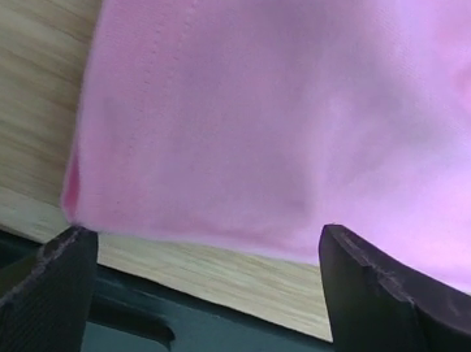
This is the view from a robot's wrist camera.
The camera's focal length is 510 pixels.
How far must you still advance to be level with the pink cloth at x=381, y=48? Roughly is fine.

4 cm

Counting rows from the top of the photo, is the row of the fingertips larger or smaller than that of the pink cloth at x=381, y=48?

larger

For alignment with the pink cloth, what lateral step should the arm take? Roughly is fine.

right by 5 cm

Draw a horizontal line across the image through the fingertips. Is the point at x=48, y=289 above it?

no

